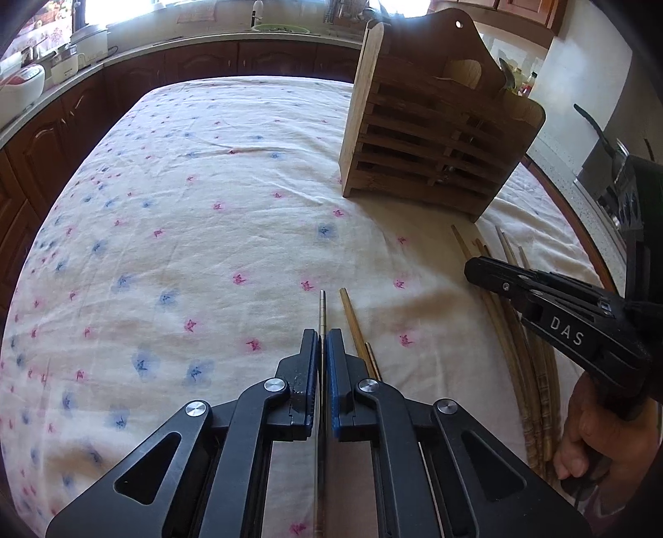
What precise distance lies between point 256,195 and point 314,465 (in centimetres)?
17.4

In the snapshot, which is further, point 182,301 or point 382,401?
point 182,301

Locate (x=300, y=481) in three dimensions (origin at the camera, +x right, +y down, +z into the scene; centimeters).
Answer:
(-0.8, 9.5, 8.7)

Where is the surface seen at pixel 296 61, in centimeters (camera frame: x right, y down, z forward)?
(-10.0, -95.2, 86.7)

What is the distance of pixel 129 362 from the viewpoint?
10.0 cm

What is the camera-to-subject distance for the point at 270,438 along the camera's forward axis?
0.061 m

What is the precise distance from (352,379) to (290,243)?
102 millimetres

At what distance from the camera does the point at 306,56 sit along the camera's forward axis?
849 millimetres

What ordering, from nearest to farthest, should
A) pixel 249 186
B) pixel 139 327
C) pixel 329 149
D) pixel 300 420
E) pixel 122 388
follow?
1. pixel 300 420
2. pixel 122 388
3. pixel 139 327
4. pixel 249 186
5. pixel 329 149

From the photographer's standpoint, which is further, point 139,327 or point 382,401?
point 139,327

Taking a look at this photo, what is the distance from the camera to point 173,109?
0.261 m

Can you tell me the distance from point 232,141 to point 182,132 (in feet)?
0.229

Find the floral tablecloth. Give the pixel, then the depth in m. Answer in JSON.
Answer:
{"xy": [187, 215], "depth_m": 0.159}

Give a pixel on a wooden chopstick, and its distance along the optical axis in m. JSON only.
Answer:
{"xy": [352, 321], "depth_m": 0.137}

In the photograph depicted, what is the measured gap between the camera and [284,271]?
0.148 metres

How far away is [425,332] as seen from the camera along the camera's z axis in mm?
140

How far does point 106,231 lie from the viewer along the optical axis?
139 mm

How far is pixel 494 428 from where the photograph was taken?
0.109 metres

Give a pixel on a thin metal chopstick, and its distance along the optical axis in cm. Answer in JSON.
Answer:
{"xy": [322, 308], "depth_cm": 13.9}

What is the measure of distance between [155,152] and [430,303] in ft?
0.913
